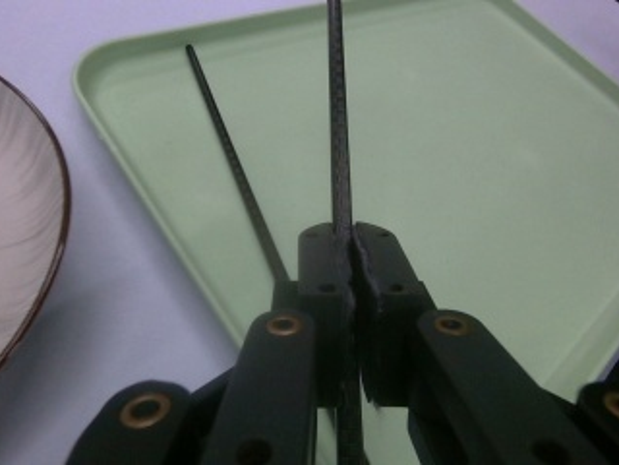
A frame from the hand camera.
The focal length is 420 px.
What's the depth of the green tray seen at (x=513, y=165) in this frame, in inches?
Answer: 10.4 in
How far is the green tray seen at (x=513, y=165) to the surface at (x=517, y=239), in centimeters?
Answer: 5.9 cm
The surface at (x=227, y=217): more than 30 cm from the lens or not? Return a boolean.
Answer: False
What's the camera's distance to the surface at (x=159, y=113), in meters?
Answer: 0.209 m
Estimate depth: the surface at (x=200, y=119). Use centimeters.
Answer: 21.4 cm
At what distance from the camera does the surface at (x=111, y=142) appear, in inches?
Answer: 7.0 in
